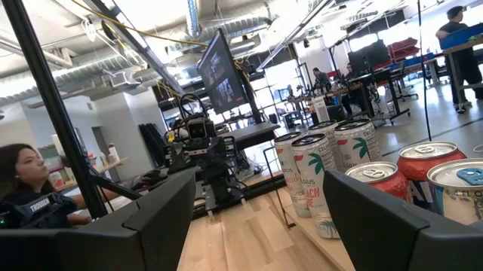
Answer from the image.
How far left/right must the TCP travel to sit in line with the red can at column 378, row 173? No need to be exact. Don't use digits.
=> right by five inches
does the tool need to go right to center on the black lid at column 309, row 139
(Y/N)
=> Y
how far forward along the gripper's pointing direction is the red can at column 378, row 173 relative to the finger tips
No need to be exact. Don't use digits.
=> five inches
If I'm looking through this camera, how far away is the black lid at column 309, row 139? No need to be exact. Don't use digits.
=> fifteen inches
